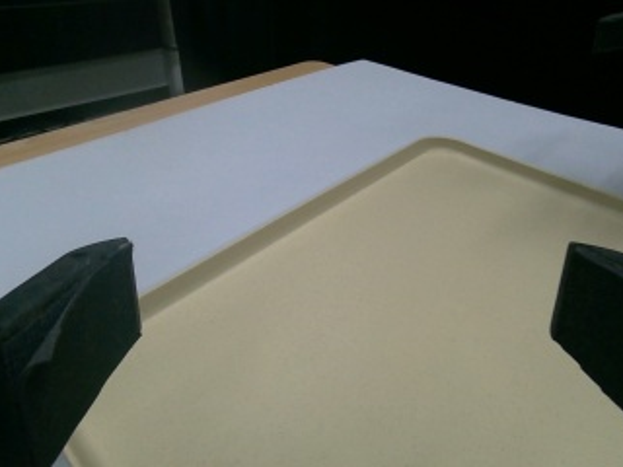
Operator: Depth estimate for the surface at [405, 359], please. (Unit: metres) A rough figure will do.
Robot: 0.22 m
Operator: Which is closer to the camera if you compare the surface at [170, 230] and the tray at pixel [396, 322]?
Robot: the tray at pixel [396, 322]
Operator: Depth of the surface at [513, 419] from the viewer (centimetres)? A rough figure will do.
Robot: 19 cm
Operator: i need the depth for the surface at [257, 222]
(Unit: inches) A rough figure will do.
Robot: 12 in
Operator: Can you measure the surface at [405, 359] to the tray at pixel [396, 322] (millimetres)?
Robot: 25 mm
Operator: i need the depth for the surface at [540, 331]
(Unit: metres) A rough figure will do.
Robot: 0.24 m
